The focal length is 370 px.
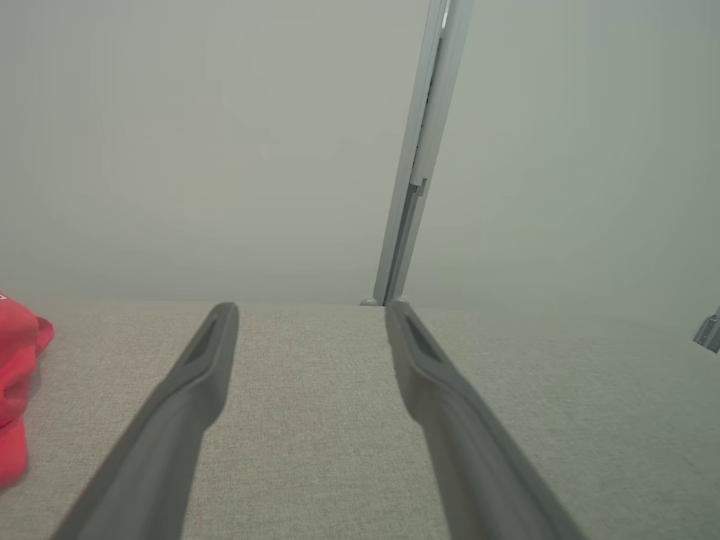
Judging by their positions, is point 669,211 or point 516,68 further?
point 669,211

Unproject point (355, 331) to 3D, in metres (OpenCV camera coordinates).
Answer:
(-0.005, 0.069, 0.413)

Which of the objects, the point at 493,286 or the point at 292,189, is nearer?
the point at 292,189

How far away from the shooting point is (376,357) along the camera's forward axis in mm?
366

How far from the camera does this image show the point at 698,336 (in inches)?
43.90

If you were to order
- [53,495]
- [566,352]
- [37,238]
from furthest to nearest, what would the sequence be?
[37,238] → [566,352] → [53,495]

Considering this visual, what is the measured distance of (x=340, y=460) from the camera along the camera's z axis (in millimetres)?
244

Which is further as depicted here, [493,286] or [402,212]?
[493,286]

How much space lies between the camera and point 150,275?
65.2cm

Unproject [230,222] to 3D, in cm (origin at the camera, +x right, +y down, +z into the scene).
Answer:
(-23.6, -8.7, 65.9)

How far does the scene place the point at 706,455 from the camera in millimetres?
318

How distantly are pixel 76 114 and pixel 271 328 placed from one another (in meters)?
0.478

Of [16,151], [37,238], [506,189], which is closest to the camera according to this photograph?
[16,151]

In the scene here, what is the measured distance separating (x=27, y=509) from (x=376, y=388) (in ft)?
0.817

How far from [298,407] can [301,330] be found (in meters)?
0.122

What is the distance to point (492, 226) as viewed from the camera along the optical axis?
81.9cm

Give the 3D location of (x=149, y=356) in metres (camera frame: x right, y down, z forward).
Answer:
(-0.188, 0.078, 0.308)

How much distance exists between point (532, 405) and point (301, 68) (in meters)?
0.573

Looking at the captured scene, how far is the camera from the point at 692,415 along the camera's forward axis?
370 millimetres

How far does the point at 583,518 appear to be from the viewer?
0.769 feet

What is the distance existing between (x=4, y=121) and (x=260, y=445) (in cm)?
64.0

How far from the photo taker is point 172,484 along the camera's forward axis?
0.059 meters

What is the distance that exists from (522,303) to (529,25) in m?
0.569
